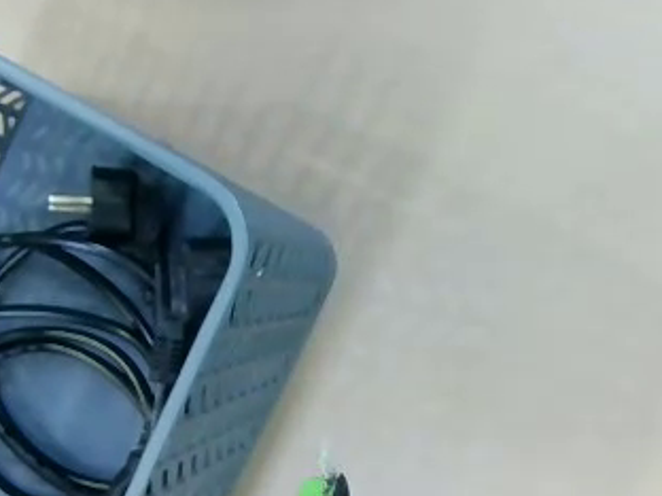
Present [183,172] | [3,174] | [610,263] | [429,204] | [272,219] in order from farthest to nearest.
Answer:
[3,174], [429,204], [610,263], [272,219], [183,172]

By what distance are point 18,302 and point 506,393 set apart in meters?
0.259

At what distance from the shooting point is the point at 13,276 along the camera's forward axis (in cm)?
39.6

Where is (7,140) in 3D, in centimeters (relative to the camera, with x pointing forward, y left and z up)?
(40.2, 18.1, 6.0)

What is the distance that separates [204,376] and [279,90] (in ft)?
0.561

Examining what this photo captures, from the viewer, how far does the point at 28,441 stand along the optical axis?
0.385 meters

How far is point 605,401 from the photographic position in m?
0.314

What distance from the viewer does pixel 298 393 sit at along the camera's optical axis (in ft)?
1.167

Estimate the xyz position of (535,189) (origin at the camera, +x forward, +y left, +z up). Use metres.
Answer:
(0.326, -0.089, 0.026)

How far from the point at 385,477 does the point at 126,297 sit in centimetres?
15.0

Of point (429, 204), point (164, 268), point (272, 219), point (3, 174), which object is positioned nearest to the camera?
point (272, 219)

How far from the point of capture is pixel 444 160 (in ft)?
1.112

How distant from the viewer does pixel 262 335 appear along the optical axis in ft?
0.928

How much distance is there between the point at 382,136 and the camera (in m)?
0.348

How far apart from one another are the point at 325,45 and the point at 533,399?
19.0 centimetres

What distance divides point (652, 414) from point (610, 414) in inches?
0.74

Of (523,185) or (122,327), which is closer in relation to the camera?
(523,185)

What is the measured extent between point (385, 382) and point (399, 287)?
0.044 m

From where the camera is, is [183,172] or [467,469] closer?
[183,172]

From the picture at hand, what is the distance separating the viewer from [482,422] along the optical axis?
1.082 ft

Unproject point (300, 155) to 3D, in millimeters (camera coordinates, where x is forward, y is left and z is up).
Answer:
(360, 15, 43)

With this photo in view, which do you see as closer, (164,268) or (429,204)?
(429,204)

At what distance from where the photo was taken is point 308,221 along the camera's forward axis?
1.174 ft
